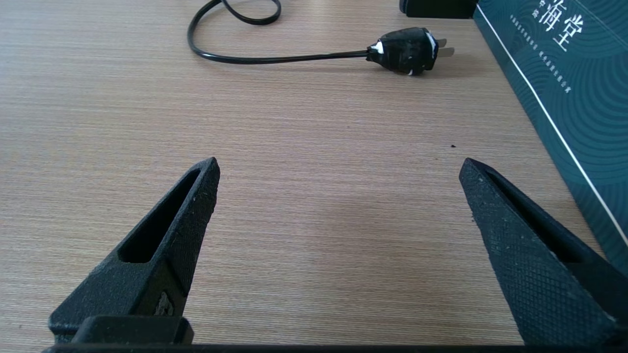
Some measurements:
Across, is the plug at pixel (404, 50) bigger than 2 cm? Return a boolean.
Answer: True
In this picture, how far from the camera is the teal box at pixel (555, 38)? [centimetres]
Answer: 18.4 cm
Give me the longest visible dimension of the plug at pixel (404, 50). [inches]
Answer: 2.6 in
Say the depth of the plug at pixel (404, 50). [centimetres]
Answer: 21.5 cm
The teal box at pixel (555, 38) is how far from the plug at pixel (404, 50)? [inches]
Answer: 3.4 in
